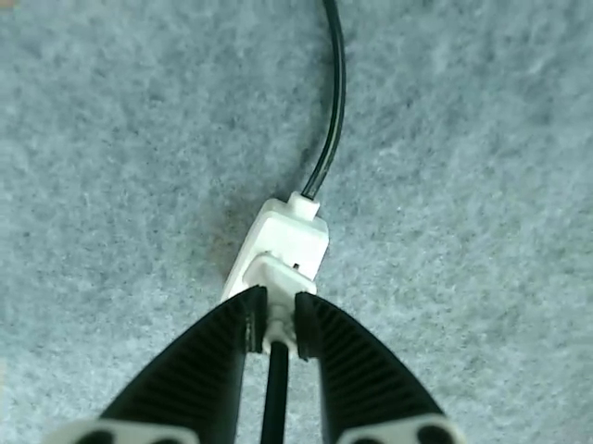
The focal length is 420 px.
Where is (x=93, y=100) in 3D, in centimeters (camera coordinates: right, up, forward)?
(-7.6, 4.3, 14.7)

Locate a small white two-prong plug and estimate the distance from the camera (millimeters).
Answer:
(275, 326), 121 millimeters

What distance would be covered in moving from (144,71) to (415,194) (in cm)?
10.8

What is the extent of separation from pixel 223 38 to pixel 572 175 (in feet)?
0.449

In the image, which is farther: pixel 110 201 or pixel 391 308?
pixel 391 308

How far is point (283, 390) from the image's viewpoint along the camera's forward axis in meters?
0.103

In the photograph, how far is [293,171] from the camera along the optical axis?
0.521 feet

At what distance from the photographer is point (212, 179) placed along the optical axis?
0.160 meters

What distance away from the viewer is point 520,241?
0.562 feet

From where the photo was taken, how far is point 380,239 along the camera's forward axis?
17.1 centimetres

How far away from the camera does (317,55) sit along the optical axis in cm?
14.2

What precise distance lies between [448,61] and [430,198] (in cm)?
5.0

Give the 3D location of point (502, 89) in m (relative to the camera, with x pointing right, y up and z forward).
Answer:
(0.068, 0.046, 0.146)

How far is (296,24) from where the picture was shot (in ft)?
0.452

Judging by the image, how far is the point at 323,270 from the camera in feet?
0.580

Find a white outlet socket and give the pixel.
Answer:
(285, 239)

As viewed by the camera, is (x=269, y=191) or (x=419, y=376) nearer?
(x=269, y=191)

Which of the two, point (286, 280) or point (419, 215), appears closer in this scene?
point (286, 280)

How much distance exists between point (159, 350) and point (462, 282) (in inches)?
5.49
